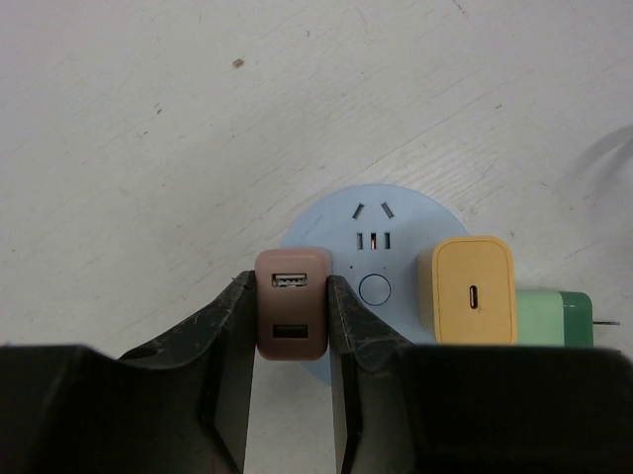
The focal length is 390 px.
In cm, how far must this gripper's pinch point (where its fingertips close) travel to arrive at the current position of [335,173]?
8.2

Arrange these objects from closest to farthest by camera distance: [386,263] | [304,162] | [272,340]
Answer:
[272,340], [386,263], [304,162]

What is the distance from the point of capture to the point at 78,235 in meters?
0.226

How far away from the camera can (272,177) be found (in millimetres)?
213

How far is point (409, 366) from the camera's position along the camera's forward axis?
0.034m

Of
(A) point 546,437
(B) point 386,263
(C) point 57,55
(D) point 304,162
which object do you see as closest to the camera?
(A) point 546,437

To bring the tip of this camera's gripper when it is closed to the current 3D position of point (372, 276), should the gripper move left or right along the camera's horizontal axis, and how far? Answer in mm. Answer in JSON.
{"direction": "right", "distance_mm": 36}

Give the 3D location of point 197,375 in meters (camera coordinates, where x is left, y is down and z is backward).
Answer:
(0.012, 0.015, -0.043)

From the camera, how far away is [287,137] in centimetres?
21.4

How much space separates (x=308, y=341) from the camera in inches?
3.26

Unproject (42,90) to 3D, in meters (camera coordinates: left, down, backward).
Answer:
(0.163, -0.092, -0.235)

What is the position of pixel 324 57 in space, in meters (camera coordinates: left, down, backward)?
(-0.009, -0.101, -0.213)

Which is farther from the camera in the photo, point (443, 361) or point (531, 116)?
point (531, 116)

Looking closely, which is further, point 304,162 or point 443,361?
point 304,162

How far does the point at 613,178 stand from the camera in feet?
0.626

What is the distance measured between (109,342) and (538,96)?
269 millimetres

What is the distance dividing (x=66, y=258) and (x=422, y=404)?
247 millimetres

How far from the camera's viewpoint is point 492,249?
0.428 ft

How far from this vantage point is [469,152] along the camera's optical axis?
20.1 centimetres

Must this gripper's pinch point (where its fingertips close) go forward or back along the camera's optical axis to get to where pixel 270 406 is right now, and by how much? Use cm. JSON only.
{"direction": "back", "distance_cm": 5.7}

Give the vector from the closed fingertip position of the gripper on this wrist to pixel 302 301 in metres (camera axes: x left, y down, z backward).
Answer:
(-0.003, 0.003, 0.026)

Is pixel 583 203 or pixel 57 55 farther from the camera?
pixel 57 55

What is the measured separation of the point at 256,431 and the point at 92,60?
0.246m

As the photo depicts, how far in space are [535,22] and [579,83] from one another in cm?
3.9

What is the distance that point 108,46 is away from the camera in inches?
9.07

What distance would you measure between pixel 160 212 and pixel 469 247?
166 millimetres

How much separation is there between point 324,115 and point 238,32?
0.071 meters
